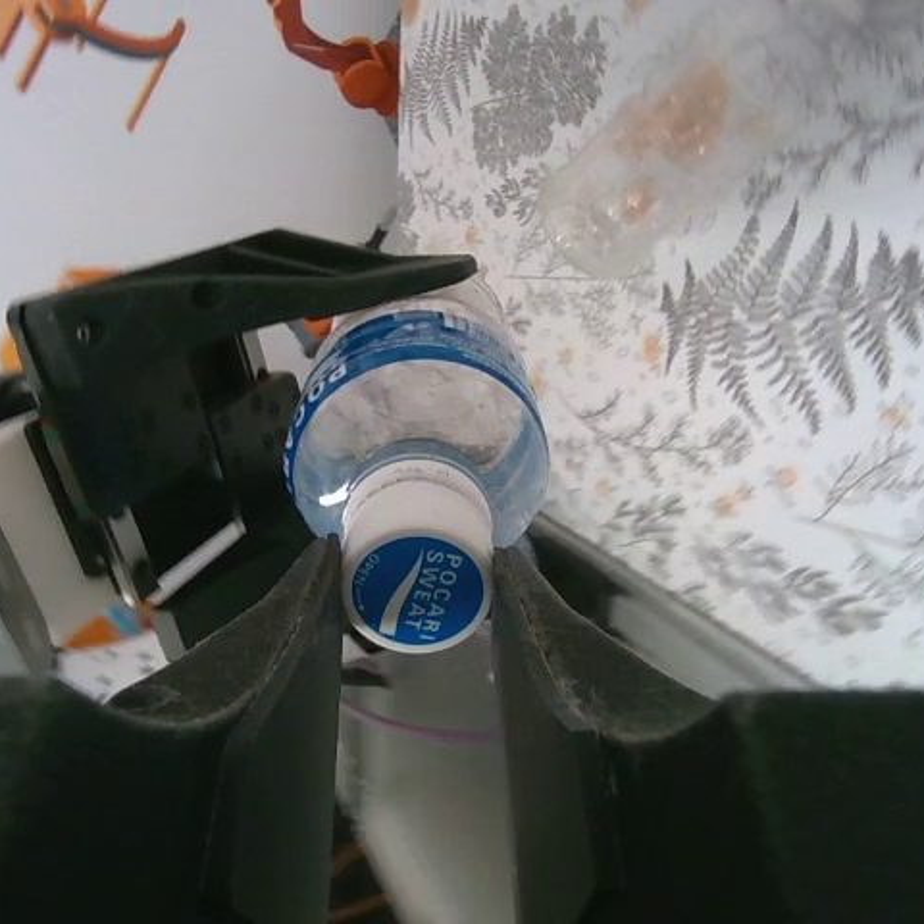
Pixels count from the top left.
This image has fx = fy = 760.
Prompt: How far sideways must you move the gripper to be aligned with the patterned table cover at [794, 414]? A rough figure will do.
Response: 17 centimetres right

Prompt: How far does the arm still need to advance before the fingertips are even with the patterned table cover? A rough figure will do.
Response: 16 centimetres

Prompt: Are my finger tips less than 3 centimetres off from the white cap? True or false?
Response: True

